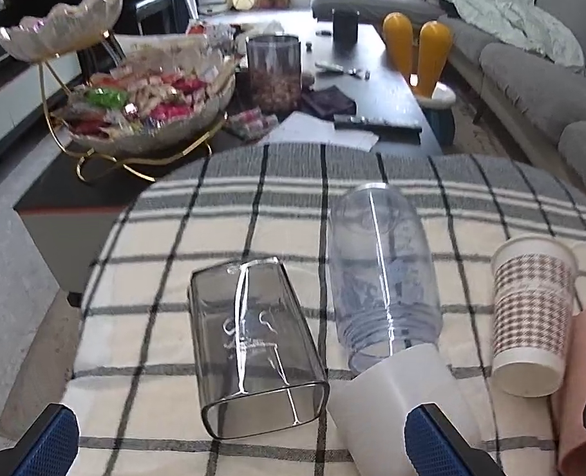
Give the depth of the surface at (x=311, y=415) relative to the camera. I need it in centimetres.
~21.7 centimetres
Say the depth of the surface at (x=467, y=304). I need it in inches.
~11.1 inches
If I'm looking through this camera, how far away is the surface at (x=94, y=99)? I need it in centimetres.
~53.9 centimetres
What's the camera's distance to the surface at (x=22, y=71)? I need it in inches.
~55.4 inches
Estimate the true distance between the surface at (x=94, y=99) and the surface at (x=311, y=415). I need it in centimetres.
~55.9 centimetres
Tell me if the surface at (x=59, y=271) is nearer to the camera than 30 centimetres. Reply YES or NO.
NO
